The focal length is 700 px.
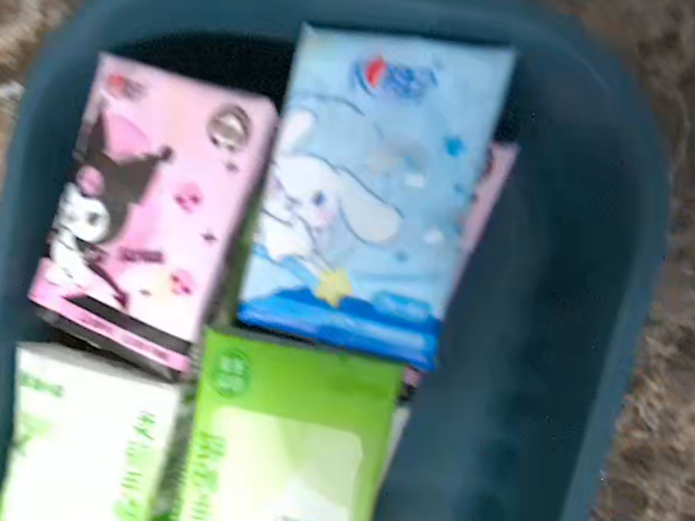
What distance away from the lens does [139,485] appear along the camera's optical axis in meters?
0.185

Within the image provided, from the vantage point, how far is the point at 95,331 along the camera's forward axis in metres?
0.190

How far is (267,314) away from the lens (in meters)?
0.190

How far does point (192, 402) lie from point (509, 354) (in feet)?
0.349

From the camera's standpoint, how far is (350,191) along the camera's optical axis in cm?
19.1

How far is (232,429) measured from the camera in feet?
0.604

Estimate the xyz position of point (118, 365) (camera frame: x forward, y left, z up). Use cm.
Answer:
(19.5, 6.7, -2.8)

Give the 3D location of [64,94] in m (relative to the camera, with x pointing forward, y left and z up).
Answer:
(0.194, 0.080, 0.043)

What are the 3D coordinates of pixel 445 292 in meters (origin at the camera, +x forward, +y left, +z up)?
(0.189, -0.023, -0.009)

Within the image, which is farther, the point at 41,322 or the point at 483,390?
the point at 483,390

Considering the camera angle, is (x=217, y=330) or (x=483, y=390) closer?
(x=217, y=330)

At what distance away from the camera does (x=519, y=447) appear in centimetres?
22.3

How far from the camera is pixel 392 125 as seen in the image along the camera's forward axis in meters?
0.192

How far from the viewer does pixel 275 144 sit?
19.5cm

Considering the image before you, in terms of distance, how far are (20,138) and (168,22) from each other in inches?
1.96

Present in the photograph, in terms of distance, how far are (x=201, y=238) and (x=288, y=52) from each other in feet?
0.183

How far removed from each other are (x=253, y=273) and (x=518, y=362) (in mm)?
97

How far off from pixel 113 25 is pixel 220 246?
63mm

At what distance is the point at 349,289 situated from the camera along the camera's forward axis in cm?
18.8

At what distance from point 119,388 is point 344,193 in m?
0.078

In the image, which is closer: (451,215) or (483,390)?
(451,215)
